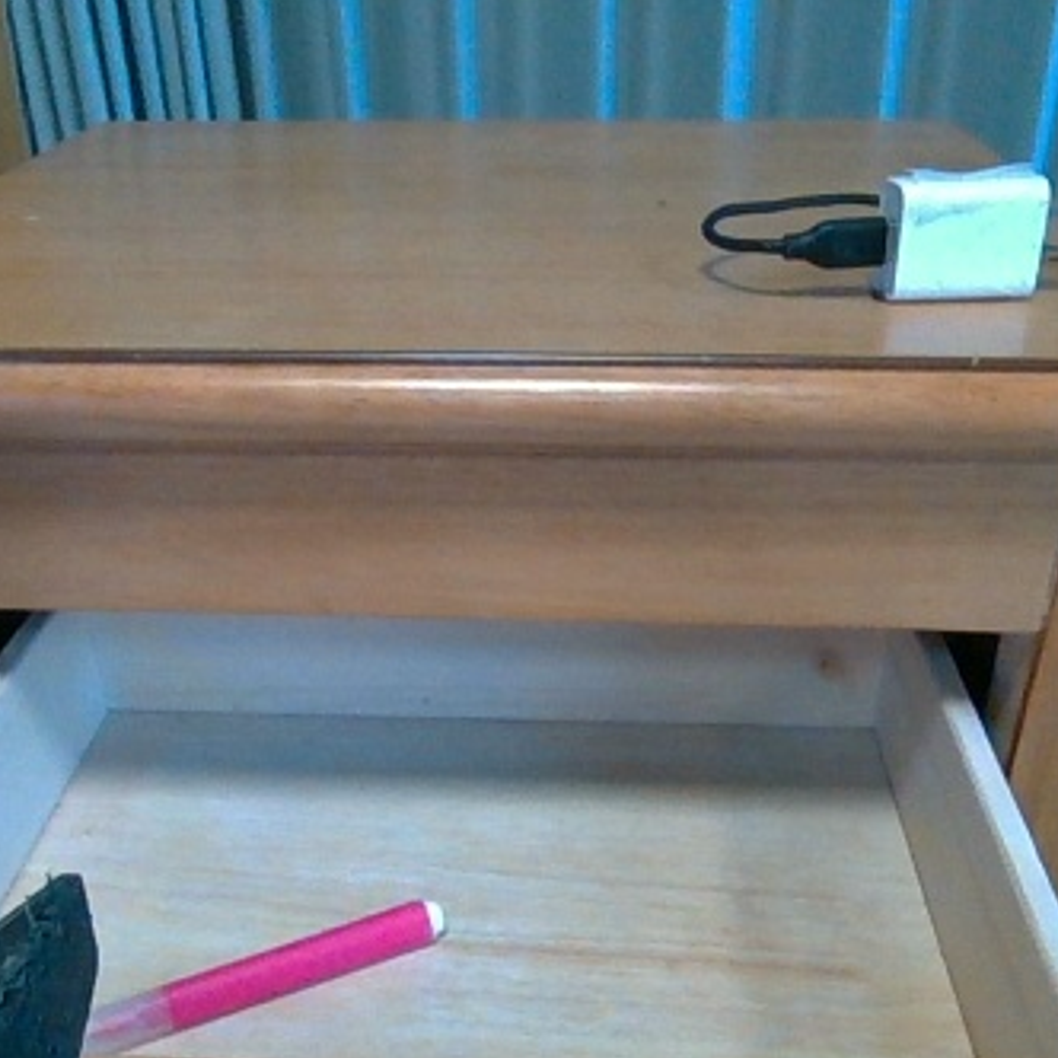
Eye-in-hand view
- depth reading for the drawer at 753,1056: 0.394 m
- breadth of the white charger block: 0.049 m
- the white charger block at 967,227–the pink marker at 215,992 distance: 0.335 m
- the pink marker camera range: 0.408 m
